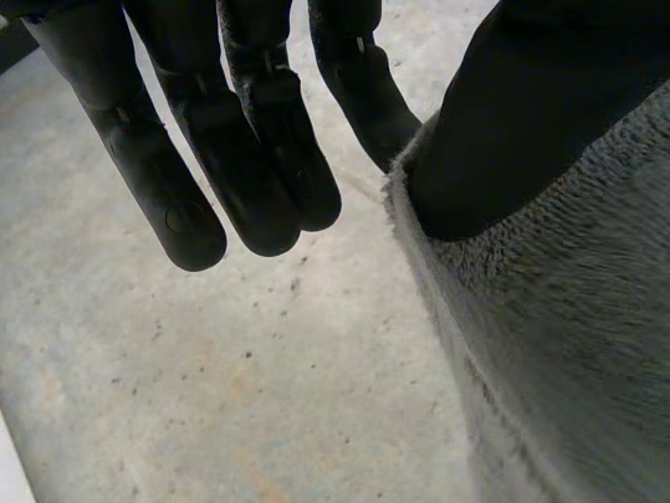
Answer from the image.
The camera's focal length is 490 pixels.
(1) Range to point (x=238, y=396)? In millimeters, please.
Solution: approximately 569 millimeters
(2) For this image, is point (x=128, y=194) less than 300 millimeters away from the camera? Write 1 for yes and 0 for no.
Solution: 0
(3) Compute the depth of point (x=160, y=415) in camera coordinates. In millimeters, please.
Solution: approximately 580 millimeters
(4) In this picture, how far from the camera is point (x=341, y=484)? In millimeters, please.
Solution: approximately 491 millimeters
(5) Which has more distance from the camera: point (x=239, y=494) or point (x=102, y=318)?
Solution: point (x=102, y=318)
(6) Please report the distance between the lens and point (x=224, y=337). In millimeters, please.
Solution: approximately 616 millimeters
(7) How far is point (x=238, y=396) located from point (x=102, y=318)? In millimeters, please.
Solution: approximately 253 millimeters
